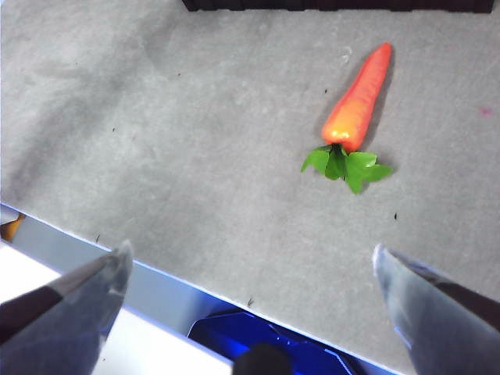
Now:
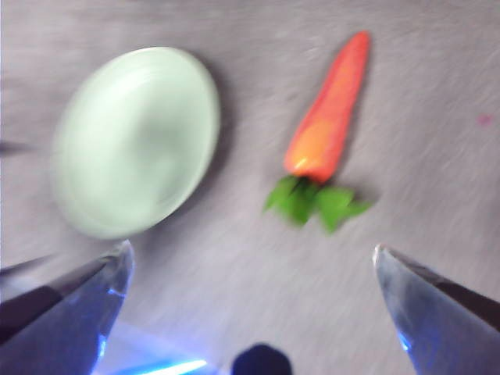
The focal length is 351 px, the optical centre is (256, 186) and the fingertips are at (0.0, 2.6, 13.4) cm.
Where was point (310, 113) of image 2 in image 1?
[343, 100]
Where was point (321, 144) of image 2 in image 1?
[352, 120]
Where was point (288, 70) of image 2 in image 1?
[323, 71]
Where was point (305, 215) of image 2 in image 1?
[336, 173]
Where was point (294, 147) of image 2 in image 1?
[329, 122]
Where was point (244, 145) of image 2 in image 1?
[284, 126]
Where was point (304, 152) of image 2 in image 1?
[338, 125]
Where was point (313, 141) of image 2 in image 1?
[346, 118]
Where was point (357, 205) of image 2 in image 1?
[382, 167]
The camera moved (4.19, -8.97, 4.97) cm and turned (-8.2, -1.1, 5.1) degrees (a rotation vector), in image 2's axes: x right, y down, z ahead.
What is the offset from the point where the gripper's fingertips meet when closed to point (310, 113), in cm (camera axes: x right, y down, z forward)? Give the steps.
In image 1: (343, 100)
Lens distortion: small
Corrected for the turn = (343, 100) rotated by (8.2, 1.1, -5.1) degrees = (344, 36)
Parallax in y = 36 − 113 = -77 px
Pixels from centre = 36 − 186 = -150 px
Depth = (focal length × move down − pixels from centre × move ahead) ÷ parallax = (351 × (-8.97) − (-150) × 4.97) ÷ (-77) = (-3148.47 − (-745.5)) ÷ (-77) = -2402.97 ÷ (-77) = 31.2 cm
Right of the camera = (x − centre x) × depth ÷ focal length = (310 − 256) × 31.2 ÷ 351 = 4.8 cm
Down from the camera = (y − centre y) × depth ÷ focal length = (113 − 186) × 31.2 ÷ 351 = -6.5 cm
Offset = (right, down, depth) − fingertips = (4.8, -6.5, 31.2) − (0.0, 2.6, 13.4) = (4.8, -9.1, 17.8) cm
Is that point where the fingertips would close? no
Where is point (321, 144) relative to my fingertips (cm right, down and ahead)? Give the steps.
In image 1: (352, 120)
Lens distortion: small
Corrected for the turn = (352, 120) rotated by (8.2, 1.1, -5.1) degrees = (354, 57)
Parallax in y = 57 − 144 = -87 px
Pixels from centre = 57 − 186 = -129 px
Depth = (focal length × move down − pixels from centre × move ahead) ÷ parallax = (351 × (-8.97) − (-129) × 4.97) ÷ (-87) = (-3148.47 − (-641.13)) ÷ (-87) = -2507.34 ÷ (-87) = 28.8 cm
Right of the camera = (x − centre x) × depth ÷ focal length = (321 − 256) × 28.8 ÷ 351 = 5.3 cm
Down from the camera = (y − centre y) × depth ÷ focal length = (144 − 186) × 28.8 ÷ 351 = -3.4 cm
Offset = (right, down, depth) − fingertips = (5.3, -3.4, 28.8) − (0.0, 2.6, 13.4) = (5.3, -6.0, 15.4) cm
Is that point where the fingertips would close? no
